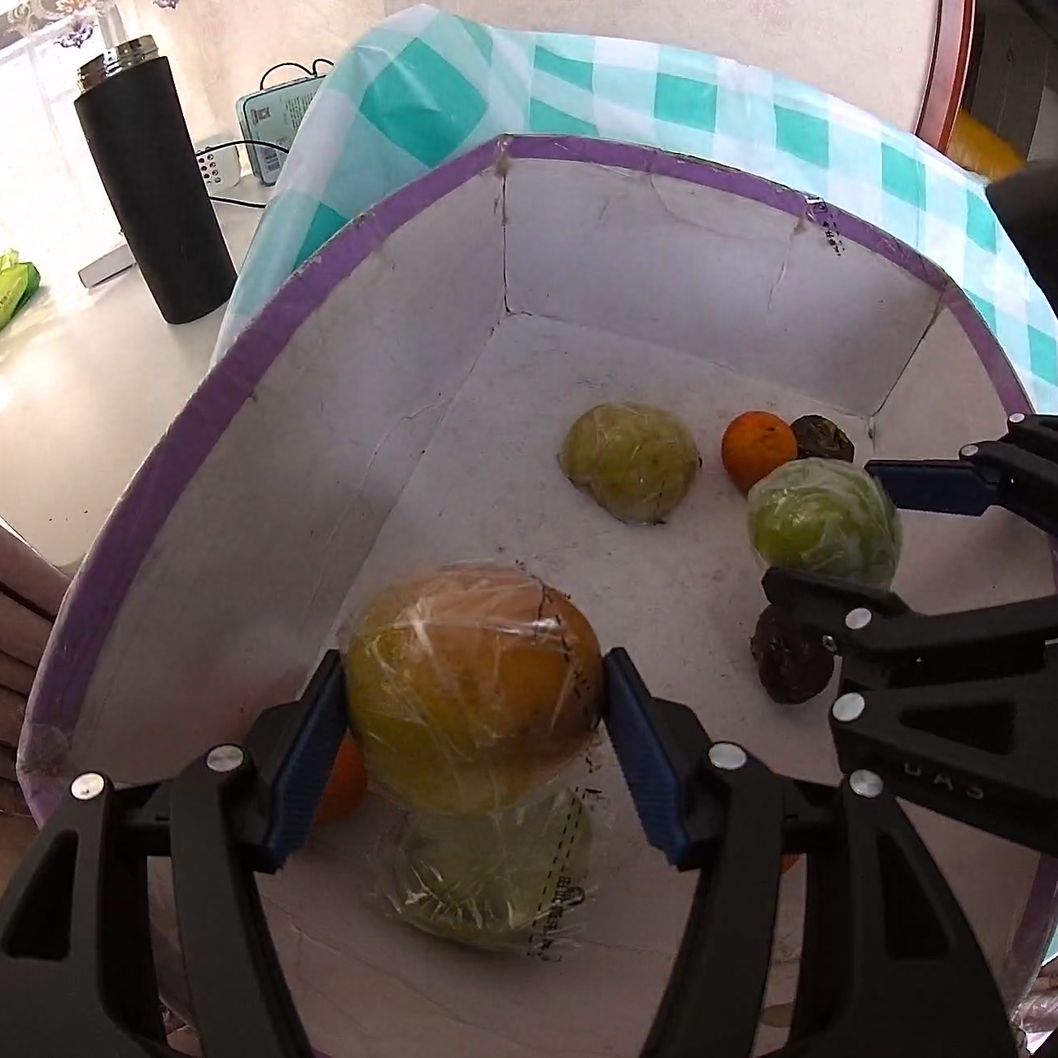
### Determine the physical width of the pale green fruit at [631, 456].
5.8 cm

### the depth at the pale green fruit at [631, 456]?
20.4 cm

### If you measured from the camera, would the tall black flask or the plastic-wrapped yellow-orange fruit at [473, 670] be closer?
the plastic-wrapped yellow-orange fruit

